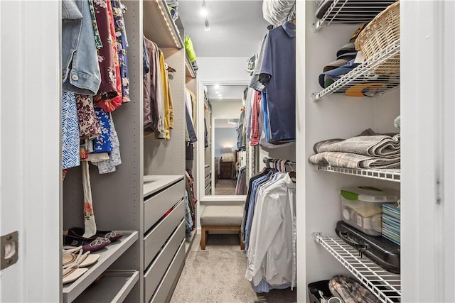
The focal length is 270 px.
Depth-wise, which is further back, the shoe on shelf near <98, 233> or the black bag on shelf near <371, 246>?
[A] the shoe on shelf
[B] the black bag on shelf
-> A
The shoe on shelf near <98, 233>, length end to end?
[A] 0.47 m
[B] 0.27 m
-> B
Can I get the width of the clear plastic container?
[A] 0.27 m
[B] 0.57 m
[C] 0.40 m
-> A
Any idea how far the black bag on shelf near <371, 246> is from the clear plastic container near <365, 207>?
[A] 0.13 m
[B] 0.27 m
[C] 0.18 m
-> C
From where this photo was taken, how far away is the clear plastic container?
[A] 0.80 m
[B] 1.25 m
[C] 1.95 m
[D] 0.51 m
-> B
